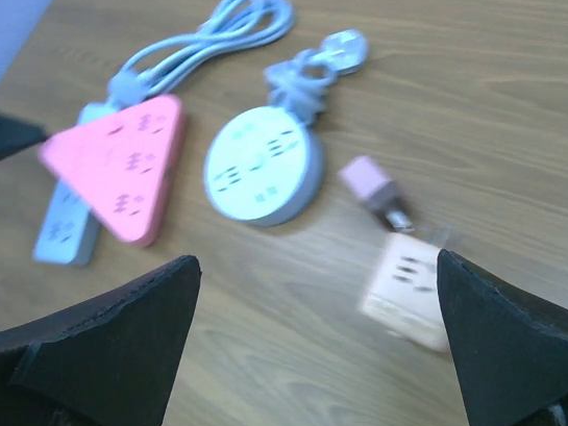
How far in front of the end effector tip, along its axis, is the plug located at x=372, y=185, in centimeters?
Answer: 12.0cm
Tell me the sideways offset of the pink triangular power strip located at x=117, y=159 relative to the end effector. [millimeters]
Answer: left by 203mm
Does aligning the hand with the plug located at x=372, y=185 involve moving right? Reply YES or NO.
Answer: YES
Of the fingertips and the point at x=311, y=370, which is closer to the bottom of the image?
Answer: the point at x=311, y=370
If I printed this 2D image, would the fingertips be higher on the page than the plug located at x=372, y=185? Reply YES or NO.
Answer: NO
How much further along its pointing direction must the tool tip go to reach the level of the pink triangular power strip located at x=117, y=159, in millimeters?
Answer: 215mm
